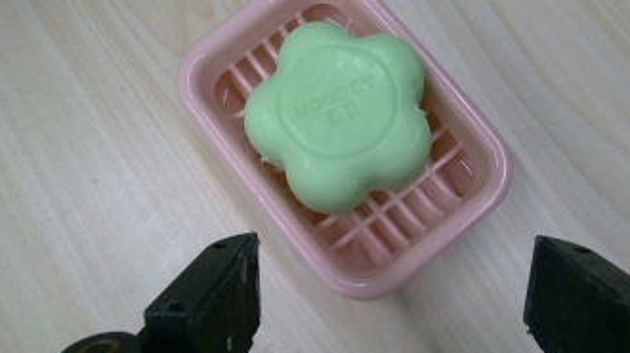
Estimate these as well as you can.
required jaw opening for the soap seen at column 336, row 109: 5.9 cm
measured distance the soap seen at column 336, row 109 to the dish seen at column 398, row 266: 5.8 cm
